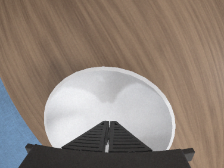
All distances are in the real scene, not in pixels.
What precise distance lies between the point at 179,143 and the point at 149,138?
5.2 cm

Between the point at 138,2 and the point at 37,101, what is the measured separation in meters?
0.161

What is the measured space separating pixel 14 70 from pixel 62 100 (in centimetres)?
8.8

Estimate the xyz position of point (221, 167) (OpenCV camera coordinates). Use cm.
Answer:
(20.6, 16.1, 15.9)

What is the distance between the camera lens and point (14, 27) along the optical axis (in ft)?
0.431

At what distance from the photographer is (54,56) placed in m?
0.136

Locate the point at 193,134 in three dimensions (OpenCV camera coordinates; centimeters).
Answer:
(10.6, 6.6, 14.5)

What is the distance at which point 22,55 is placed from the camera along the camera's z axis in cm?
13.9

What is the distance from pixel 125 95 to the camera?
0.134 meters

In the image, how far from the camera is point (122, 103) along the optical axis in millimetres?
138

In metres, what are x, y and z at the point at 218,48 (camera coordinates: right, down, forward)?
(0.122, -0.043, 0.117)

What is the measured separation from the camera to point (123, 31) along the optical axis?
125 millimetres

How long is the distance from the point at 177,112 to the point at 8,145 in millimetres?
291

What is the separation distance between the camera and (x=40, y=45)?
0.135 metres

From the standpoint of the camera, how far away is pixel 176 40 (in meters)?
0.121

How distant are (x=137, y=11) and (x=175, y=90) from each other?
0.093 meters

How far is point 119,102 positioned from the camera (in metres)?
0.138
